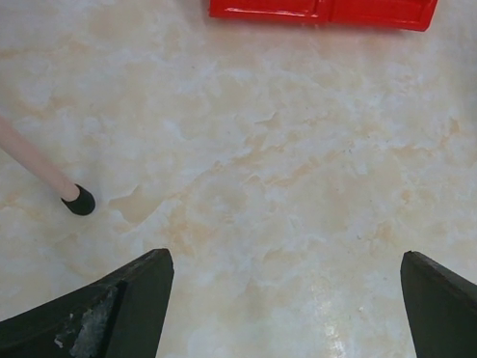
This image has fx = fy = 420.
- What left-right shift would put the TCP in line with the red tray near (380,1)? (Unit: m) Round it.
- right: 0.10 m
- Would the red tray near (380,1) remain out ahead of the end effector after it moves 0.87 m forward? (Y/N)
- N
